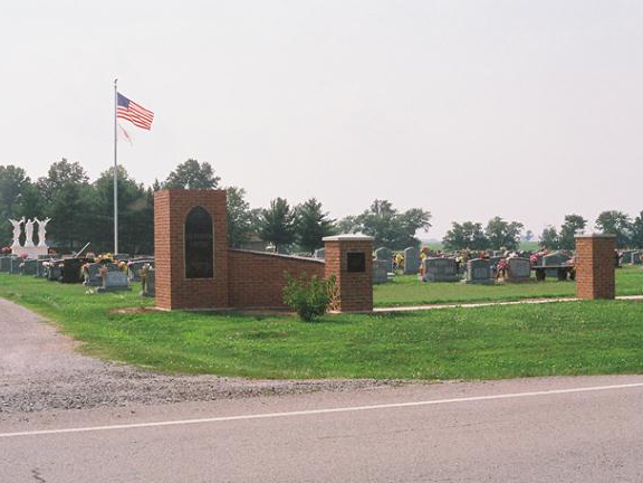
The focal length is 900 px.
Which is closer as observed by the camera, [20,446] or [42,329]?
[20,446]

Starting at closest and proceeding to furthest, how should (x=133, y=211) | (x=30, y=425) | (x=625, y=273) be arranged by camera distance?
1. (x=30, y=425)
2. (x=625, y=273)
3. (x=133, y=211)

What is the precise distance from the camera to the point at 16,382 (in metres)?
10.6

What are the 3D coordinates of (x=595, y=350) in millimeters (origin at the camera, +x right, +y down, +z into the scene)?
(4036, 1603, 13271)

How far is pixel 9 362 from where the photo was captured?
12.4 m

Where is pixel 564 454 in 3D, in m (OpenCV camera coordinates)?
(1.83, 1.60, 6.79)

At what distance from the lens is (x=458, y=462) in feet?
21.6

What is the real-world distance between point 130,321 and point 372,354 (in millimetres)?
6846

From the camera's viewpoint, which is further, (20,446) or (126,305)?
(126,305)

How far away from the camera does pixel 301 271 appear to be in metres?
20.3

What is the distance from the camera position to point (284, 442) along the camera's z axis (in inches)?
287

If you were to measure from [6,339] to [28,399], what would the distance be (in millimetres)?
6508

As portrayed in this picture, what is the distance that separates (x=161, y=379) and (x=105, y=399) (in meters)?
1.46

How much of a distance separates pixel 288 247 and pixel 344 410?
6868 cm

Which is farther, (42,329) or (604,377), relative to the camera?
(42,329)

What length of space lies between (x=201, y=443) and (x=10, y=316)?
13890 mm

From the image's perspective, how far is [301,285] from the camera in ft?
57.3

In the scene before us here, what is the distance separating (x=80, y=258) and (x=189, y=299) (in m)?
16.9

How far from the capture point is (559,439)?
7276 mm

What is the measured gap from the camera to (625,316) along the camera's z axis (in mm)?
16689

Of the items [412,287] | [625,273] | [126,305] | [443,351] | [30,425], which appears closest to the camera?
[30,425]

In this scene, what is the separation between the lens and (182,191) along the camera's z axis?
19.6m

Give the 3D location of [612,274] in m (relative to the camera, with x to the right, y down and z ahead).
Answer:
(6.69, 0.76, 20.73)
